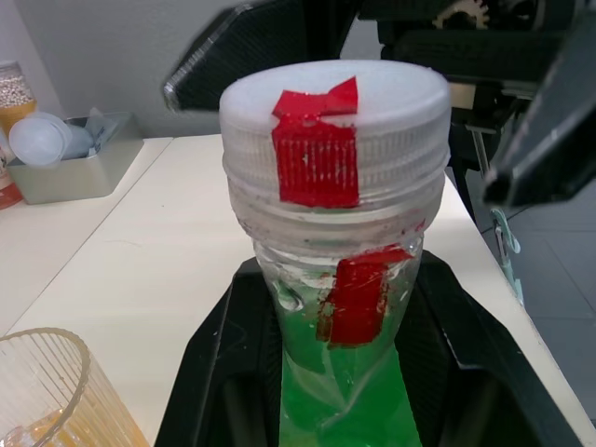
### Which is farther out, the cap at x=334, y=98 or the point at x=71, y=146?
point at x=71, y=146

### Find the depth of the point at x=554, y=369. Give it in centimeters. Digits only.
22

### Where along the depth axis is the point at x=39, y=141, counting from the camera? Give it in centimeters. Digits only.
41

### Out of the point at x=71, y=148 and the point at x=234, y=196, which one is the farther away?
point at x=71, y=148

